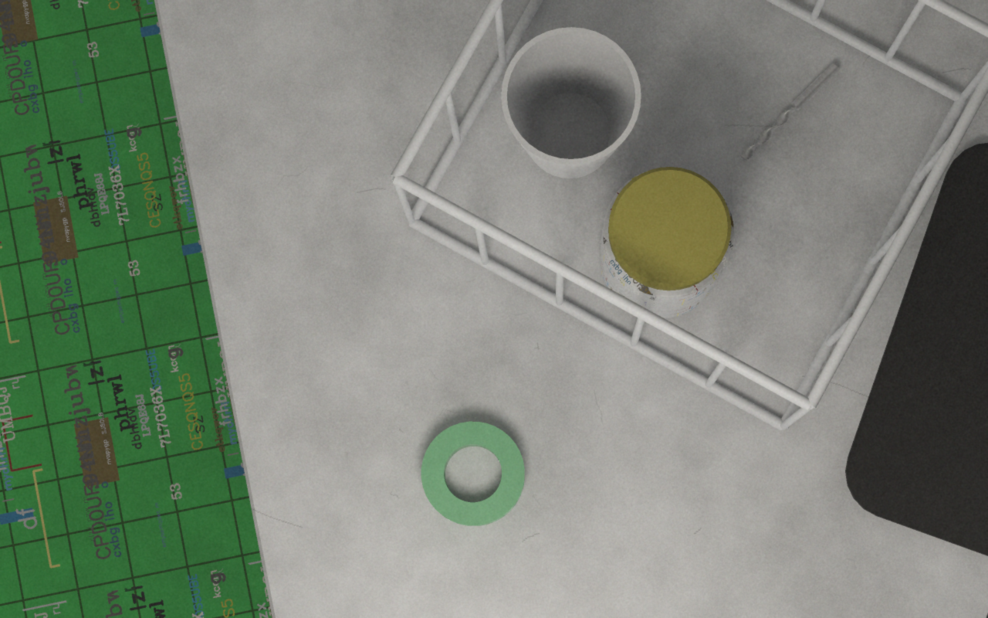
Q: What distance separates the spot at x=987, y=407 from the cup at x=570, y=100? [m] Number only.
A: 0.29
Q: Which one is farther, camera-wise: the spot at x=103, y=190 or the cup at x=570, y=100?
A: spot at x=103, y=190
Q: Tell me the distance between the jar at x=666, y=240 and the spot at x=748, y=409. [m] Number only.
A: 0.15
